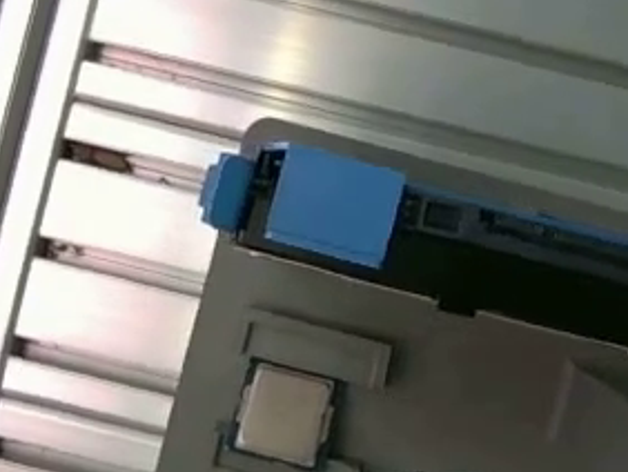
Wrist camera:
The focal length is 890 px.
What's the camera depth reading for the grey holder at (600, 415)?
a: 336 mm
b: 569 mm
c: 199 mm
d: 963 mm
a
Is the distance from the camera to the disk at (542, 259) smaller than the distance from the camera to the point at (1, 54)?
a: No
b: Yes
b
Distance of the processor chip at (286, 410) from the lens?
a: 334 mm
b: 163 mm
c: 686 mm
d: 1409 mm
a
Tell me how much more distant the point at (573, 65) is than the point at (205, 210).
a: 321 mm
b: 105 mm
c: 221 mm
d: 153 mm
d
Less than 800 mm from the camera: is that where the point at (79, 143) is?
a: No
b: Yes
b
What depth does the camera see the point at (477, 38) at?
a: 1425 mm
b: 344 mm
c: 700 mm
b
